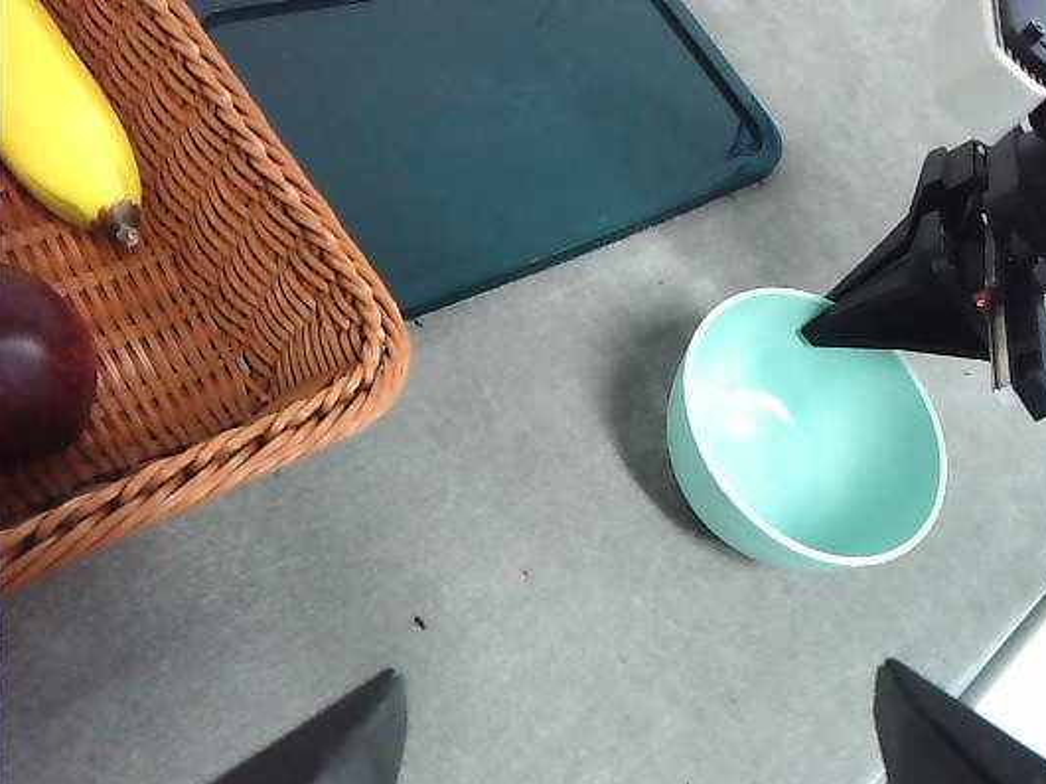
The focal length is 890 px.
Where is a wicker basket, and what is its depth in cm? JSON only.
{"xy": [263, 299], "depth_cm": 30.2}
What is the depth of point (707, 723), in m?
0.341
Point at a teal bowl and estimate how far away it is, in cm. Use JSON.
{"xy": [808, 433], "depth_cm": 40.9}
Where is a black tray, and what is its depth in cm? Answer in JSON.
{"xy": [454, 119], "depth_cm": 40.4}
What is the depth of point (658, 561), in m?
0.361
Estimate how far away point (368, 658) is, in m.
0.300
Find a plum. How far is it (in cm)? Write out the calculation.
Position in the image: (32, 368)
Edge pixels: (48, 285), (48, 455)
Size in pixels = 455 - 285 = 170 px
Actual size ≈ 4.7 cm
Distance = focal length × actual size / size in pixels = 890 × 4.7 / 170 = 24.6 cm
